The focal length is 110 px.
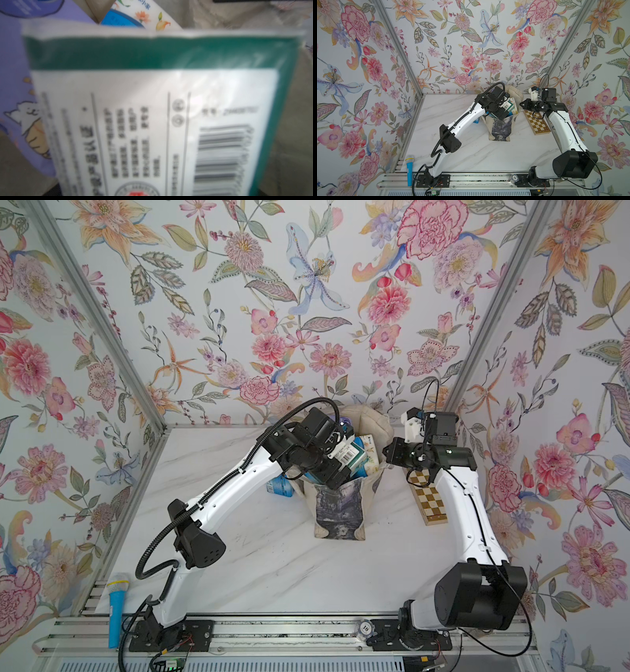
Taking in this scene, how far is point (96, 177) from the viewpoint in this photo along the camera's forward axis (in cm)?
5.0

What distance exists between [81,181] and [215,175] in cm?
6.3

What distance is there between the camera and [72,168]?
50mm

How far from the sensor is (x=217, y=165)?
5.1cm

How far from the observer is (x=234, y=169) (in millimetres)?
52

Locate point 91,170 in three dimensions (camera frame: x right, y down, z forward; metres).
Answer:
(-0.029, 0.031, 0.050)

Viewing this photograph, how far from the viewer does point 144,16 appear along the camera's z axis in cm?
11.5

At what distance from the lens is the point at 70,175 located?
5.1 centimetres

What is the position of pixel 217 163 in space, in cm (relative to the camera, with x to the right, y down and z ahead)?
(2.9, 2.9, 5.0)

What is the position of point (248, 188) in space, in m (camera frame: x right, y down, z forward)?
(0.047, 0.043, 0.055)

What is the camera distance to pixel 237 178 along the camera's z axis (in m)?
0.05

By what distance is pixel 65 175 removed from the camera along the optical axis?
51 mm

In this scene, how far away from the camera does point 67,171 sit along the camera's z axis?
1.98 inches
